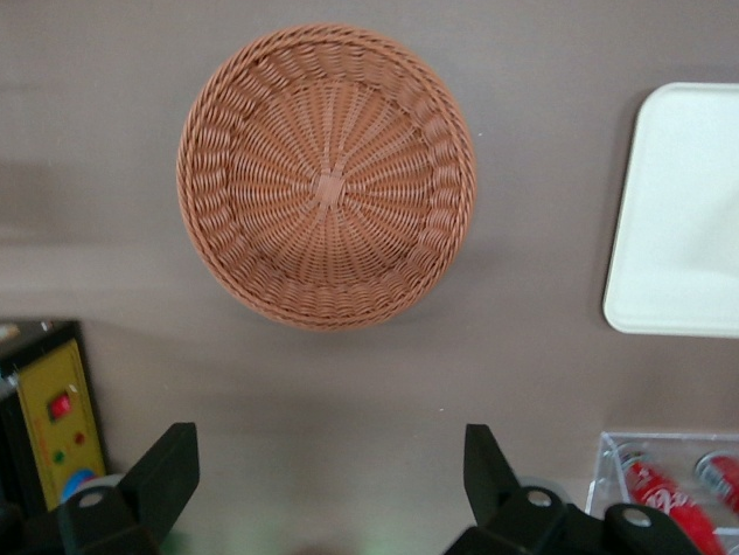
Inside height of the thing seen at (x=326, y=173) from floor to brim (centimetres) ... 4.8
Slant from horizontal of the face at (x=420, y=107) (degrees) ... 52
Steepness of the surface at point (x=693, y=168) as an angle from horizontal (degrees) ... 0
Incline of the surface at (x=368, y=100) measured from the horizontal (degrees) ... 5
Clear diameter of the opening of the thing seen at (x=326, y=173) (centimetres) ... 27.4
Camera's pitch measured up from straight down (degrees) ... 15
